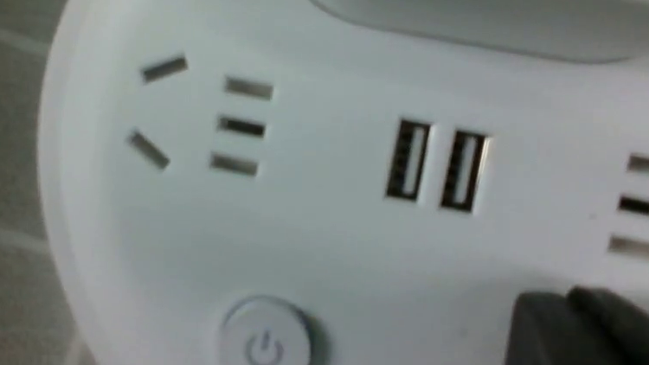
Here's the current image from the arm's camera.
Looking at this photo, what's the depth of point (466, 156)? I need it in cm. 12.9
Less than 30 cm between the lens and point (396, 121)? yes
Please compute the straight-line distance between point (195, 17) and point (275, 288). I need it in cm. 4.7
